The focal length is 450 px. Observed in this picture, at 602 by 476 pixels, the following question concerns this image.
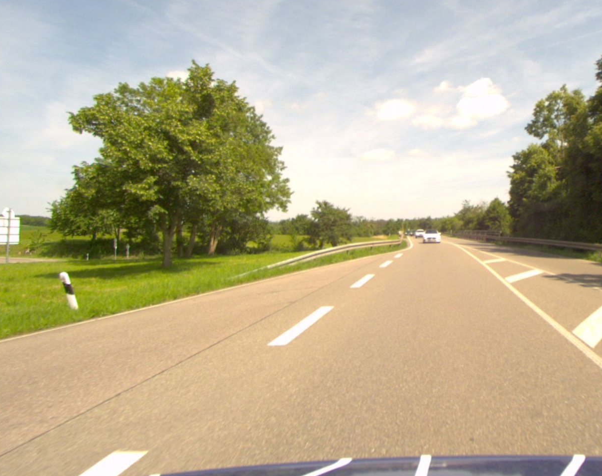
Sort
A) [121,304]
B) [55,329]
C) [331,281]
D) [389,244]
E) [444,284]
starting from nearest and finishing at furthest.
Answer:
[55,329], [121,304], [444,284], [331,281], [389,244]

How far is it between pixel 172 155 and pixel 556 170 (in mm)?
25042

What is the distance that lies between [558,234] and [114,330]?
28802 mm

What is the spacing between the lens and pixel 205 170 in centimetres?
3005

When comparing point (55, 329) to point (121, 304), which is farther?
point (121, 304)

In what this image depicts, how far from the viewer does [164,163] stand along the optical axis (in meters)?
26.3

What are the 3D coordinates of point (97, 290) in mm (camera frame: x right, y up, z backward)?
(-7128, -1952, -19789)

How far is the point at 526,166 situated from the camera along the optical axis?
35456 millimetres

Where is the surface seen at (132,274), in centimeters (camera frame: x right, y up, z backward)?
(-866, -198, -2874)

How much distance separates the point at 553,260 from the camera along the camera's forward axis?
19.6 metres

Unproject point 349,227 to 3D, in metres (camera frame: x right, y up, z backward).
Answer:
(8.05, 1.67, -70.19)

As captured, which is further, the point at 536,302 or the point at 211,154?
the point at 211,154

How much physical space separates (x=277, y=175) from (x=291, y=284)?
1239 inches

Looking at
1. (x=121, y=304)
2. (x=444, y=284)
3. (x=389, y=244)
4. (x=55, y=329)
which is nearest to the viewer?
(x=55, y=329)

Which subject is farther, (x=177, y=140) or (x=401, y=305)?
(x=177, y=140)

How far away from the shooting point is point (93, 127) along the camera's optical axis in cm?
2621

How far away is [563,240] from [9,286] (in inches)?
1203

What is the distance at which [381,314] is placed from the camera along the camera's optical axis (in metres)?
8.78

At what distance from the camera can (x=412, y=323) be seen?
7584mm

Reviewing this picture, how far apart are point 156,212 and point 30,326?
16282 mm

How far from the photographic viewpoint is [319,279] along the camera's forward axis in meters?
15.6

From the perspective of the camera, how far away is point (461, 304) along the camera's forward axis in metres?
8.99

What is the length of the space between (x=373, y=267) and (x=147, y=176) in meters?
13.5
